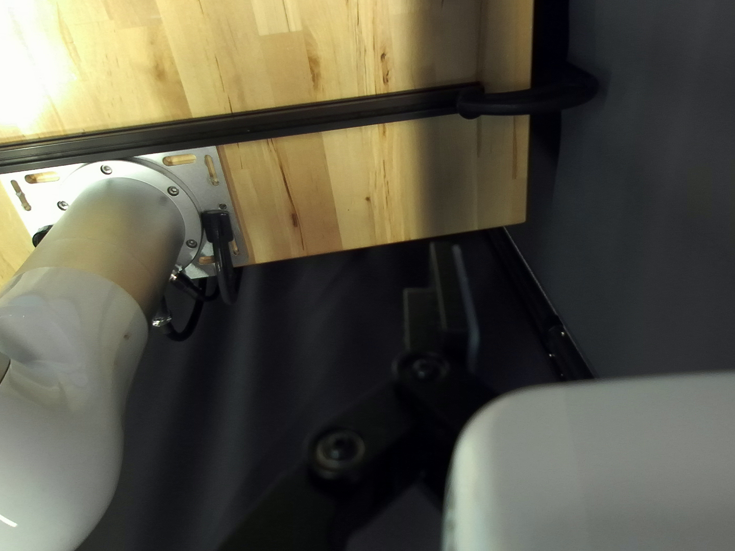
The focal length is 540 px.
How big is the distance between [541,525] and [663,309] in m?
0.457

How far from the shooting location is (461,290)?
0.119 meters

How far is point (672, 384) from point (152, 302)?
0.376 meters

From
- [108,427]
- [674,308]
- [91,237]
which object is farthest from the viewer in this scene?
[674,308]

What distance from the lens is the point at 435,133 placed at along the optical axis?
48.9 centimetres

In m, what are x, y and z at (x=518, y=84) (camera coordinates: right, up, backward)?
(0.134, 0.169, -0.474)

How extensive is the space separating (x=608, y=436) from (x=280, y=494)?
0.053 metres

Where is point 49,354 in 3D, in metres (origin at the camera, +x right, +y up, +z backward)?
(-0.176, -0.044, -0.308)

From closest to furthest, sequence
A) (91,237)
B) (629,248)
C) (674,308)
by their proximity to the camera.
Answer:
(91,237) < (674,308) < (629,248)

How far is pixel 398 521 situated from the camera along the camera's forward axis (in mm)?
546

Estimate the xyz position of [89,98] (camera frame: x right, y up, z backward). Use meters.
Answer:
(-0.228, 0.146, -0.454)

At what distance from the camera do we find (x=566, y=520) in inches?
2.43

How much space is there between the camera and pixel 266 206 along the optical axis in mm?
517

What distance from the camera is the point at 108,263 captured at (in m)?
0.374

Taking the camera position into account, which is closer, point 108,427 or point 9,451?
point 9,451

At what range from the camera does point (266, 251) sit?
54.4 cm

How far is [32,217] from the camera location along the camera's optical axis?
0.500 meters

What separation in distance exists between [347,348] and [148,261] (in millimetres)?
364

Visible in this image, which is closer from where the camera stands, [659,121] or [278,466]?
[659,121]

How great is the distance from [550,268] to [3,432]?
0.581 meters

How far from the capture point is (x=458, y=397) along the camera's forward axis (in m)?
0.095

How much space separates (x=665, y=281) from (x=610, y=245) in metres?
0.087

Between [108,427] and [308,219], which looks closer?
[108,427]
